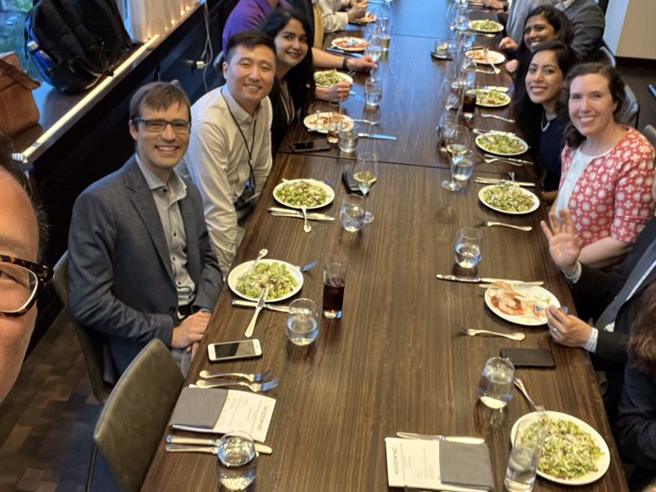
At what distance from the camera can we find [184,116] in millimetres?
2310

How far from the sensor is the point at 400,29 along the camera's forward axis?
4.92 m

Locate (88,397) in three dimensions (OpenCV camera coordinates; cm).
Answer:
(-100, 63, 293)

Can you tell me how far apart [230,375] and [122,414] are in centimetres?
28

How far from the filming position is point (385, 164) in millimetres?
3058

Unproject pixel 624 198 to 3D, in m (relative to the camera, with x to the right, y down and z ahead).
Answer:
(1.14, -0.18, 2.60)

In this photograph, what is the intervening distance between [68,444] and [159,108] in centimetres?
137

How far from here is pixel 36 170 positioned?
3.23m

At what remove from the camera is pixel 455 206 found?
8.99ft

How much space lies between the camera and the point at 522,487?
154 centimetres

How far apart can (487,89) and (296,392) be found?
104 inches

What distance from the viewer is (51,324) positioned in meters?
3.32

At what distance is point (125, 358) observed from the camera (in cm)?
239

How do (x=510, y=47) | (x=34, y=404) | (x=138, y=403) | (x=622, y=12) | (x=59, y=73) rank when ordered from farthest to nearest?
(x=622, y=12)
(x=510, y=47)
(x=59, y=73)
(x=34, y=404)
(x=138, y=403)

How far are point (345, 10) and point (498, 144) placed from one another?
246 cm

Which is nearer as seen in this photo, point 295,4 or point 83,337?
point 83,337

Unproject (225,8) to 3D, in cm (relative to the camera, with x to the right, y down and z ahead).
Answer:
(-93, -215, 625)

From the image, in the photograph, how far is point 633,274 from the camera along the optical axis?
7.79 feet

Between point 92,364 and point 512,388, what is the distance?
1354mm

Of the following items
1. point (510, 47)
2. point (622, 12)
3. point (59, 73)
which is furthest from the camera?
point (622, 12)

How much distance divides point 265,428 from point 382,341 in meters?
0.47

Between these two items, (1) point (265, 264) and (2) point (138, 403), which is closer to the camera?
(2) point (138, 403)
